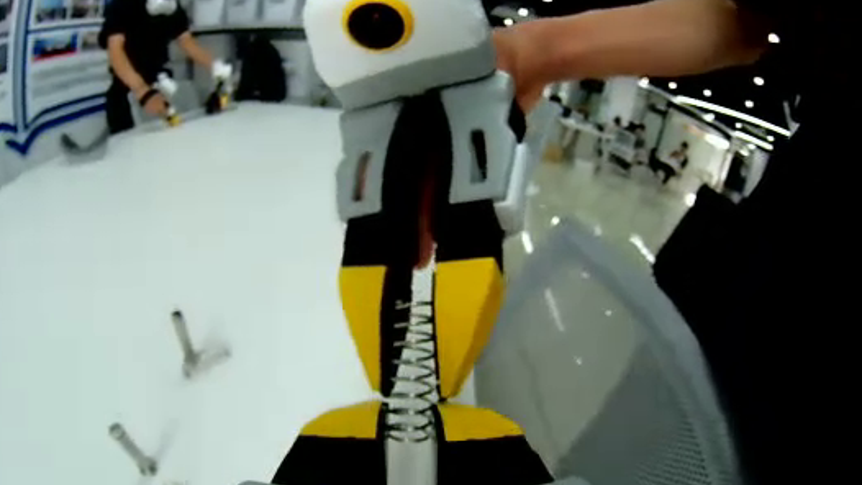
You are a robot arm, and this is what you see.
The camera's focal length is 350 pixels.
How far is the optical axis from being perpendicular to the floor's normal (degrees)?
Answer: 28°
